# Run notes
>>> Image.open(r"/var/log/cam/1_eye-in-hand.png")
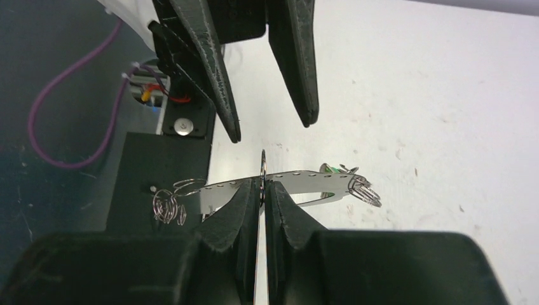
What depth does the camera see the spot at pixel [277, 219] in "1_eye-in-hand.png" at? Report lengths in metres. Around 0.092 metres
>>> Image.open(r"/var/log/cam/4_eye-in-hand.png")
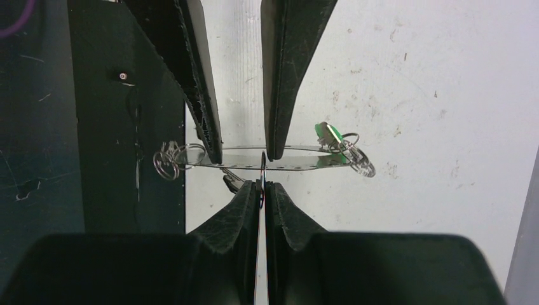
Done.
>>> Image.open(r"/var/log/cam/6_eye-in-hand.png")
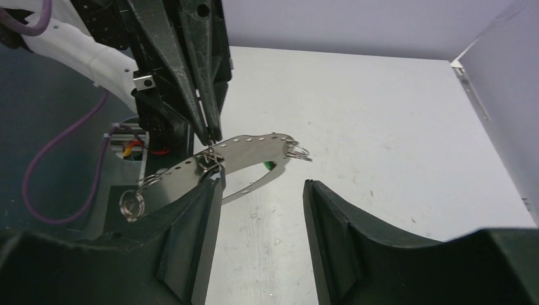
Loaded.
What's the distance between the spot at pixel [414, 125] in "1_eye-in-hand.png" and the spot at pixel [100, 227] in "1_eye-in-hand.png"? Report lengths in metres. Around 0.539 metres
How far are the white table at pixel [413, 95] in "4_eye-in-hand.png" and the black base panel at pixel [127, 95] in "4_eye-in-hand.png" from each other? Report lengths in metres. Around 0.446 metres
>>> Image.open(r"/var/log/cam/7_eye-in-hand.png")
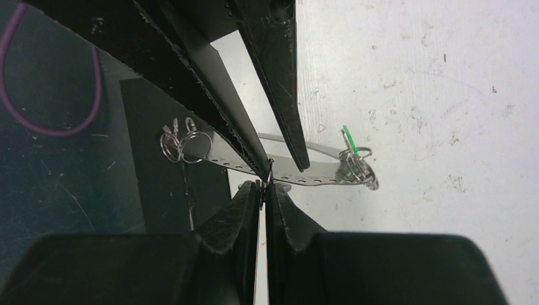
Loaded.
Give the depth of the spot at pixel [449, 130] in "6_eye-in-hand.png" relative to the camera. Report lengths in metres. Around 0.665 metres
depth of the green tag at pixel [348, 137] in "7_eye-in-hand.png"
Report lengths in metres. Around 0.413 metres
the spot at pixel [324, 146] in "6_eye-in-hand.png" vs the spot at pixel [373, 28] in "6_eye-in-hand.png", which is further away The spot at pixel [373, 28] in "6_eye-in-hand.png"
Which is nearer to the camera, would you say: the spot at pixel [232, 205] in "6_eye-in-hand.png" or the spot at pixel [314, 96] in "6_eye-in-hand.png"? The spot at pixel [232, 205] in "6_eye-in-hand.png"
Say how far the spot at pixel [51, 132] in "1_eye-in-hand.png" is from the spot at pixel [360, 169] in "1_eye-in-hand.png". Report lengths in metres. Around 0.495 metres
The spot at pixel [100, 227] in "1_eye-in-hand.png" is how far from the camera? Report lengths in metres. Around 0.387 metres
